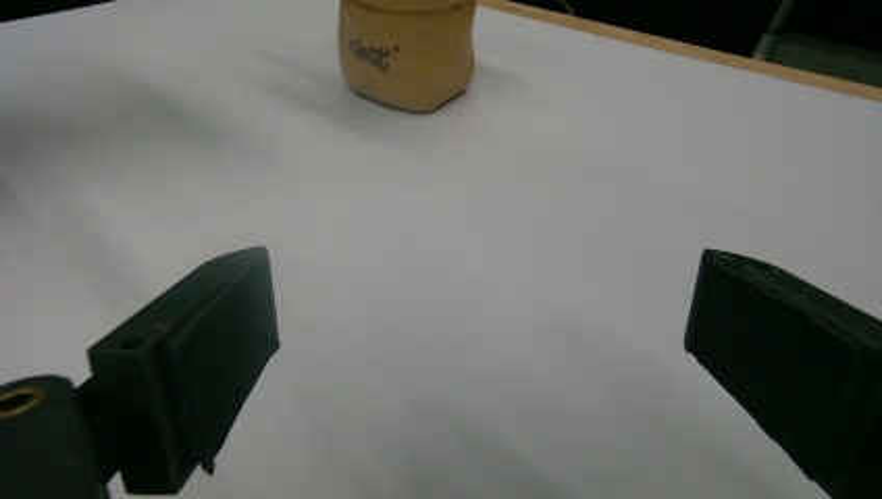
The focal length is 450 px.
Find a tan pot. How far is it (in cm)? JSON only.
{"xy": [406, 36], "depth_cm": 24.2}
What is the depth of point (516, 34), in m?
0.377
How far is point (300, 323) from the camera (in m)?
0.163
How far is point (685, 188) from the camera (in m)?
0.223
